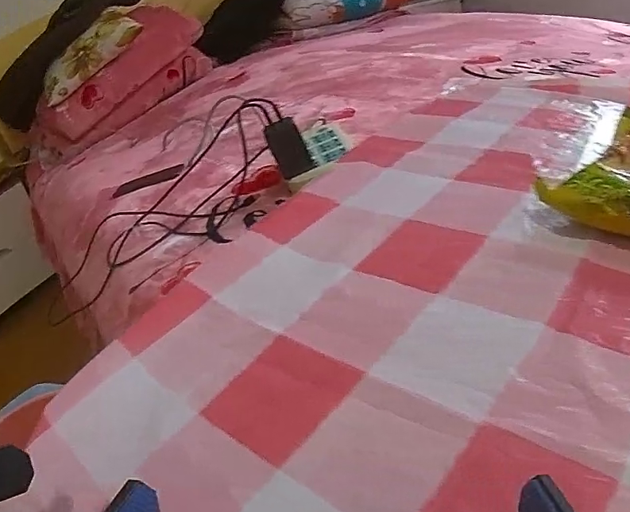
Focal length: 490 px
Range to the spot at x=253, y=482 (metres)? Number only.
0.169
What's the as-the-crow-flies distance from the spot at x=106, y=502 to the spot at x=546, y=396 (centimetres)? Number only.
18.7
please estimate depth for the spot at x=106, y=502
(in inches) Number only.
7.0
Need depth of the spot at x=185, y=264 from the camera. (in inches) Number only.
20.5
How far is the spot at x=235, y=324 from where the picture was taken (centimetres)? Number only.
25.2
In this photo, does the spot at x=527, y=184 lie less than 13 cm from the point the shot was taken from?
No
